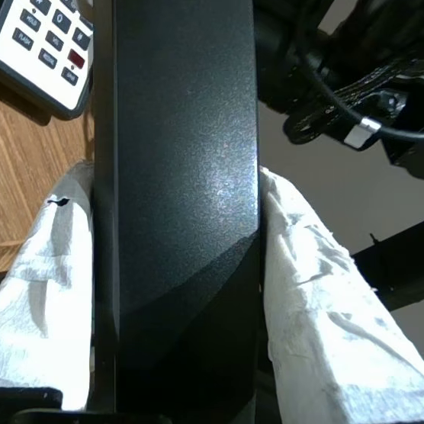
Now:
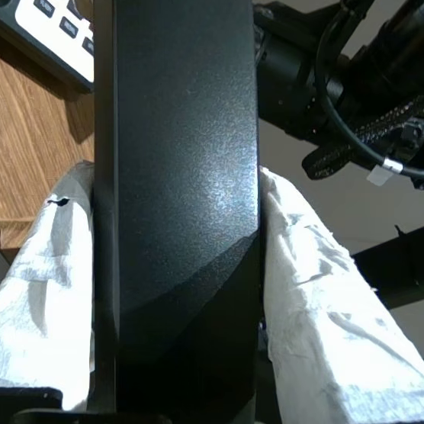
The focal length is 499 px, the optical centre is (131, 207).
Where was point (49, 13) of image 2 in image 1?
[28, 46]
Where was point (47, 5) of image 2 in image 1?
[26, 39]
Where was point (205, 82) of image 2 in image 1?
moved
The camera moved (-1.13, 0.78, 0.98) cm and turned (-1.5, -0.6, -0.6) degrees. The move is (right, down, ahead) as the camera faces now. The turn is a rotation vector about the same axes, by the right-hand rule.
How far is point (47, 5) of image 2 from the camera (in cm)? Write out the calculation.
Match in image 1: (26, 39)
Lens distortion: small
With the camera's turn undone = (26, 39) rotated by (1.5, 0.6, 0.6) degrees = (32, 24)
Disparity in y = 24 - 5 = 19 px
Pixels from centre = 24 - 207 = -183 px
Depth = (focal length × move down - pixels from centre × move ahead) / disparity = (499 × 0.78 - (-183) × 0.98) / 19 = (389.22 - (-179.34)) / 19 = 568.56 / 19 = 29.9 cm
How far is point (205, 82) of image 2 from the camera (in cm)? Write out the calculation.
Match in image 1: it moved, so can't triangulate
Depth ≈ 9.6 cm
